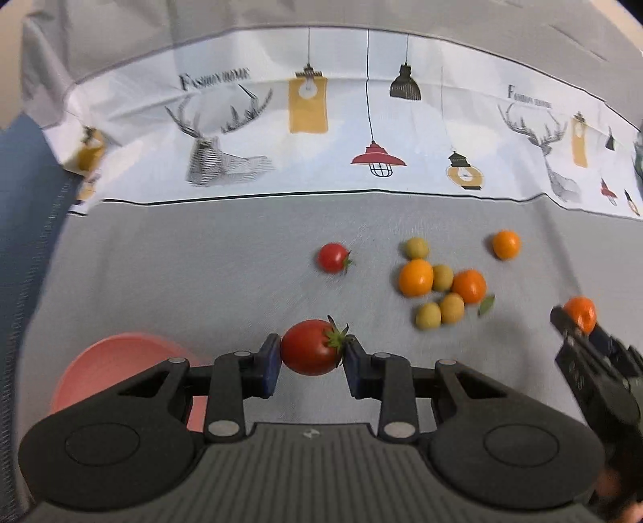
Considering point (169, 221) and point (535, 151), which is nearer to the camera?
point (169, 221)

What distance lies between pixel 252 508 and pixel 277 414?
21.7 cm

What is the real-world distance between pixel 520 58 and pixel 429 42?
0.714 ft

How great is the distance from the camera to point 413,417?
0.209 feet

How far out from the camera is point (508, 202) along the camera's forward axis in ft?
1.247

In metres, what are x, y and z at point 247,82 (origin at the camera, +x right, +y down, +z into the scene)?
(-0.101, -0.283, 0.384)

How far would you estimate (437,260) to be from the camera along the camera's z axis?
12.85 inches

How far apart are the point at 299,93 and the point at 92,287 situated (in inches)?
16.00

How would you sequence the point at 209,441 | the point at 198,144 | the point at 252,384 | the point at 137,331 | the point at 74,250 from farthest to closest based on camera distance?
the point at 198,144 > the point at 74,250 > the point at 137,331 > the point at 252,384 > the point at 209,441

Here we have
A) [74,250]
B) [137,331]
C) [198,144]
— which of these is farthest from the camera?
[198,144]

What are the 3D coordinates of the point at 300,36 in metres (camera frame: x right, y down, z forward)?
(-0.020, -0.346, 0.348)

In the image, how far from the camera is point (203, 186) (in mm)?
379

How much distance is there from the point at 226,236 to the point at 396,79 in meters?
0.382

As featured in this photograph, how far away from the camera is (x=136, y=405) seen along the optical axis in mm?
61

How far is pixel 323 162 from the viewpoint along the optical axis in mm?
404

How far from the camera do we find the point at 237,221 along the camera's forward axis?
1.149ft

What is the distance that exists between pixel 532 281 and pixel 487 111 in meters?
0.336

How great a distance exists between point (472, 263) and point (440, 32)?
0.403 metres

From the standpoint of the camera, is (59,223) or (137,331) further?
(59,223)

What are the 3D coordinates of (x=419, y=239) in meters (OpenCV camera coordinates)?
(0.117, -0.032, 0.317)

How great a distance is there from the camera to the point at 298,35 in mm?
346

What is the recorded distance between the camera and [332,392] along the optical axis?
248 mm
